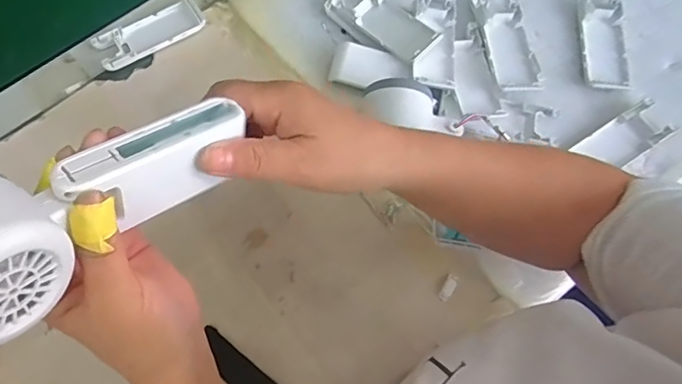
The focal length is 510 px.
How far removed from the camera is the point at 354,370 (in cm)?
42.1

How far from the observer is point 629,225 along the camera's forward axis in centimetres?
33.3

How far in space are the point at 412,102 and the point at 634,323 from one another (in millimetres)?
217

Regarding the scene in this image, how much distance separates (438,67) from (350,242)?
0.181m

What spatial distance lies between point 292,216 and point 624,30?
37.1 centimetres

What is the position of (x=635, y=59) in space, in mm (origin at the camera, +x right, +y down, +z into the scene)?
(272, -127, 529)

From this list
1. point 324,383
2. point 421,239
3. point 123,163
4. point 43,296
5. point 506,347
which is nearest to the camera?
point 43,296

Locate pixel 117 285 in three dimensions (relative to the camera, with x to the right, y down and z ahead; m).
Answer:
(-0.103, 0.043, 0.225)

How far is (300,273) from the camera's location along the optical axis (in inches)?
17.09

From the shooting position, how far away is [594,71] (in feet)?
1.697

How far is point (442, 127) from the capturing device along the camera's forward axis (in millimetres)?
446

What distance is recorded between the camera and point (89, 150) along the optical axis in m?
0.223

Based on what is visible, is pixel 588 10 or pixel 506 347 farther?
pixel 588 10

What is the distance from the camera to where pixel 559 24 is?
20.83 inches

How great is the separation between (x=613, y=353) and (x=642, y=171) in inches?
11.64

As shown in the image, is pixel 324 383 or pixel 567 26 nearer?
pixel 324 383

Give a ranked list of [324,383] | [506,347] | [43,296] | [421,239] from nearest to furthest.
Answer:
[43,296] < [506,347] < [324,383] < [421,239]

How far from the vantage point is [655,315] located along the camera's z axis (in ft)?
0.936

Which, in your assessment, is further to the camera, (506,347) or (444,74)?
(444,74)

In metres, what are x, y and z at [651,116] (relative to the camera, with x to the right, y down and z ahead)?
(0.273, -0.070, 0.510)

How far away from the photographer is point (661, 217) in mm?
329

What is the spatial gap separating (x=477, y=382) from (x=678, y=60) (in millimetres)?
410

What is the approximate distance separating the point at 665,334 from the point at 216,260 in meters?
0.299
